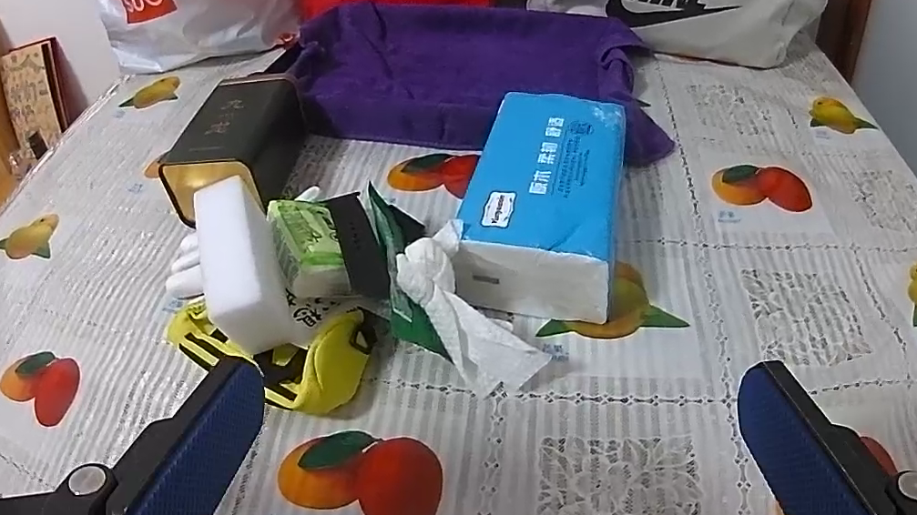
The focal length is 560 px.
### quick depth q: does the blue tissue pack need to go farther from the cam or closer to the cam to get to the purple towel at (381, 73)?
Farther.

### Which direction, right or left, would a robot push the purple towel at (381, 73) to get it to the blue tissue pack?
Right.

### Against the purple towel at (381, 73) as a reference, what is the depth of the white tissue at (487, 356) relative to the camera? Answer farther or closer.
Closer.

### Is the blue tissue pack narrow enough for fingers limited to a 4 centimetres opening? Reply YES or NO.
NO.

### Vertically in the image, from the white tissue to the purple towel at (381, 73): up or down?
Up.

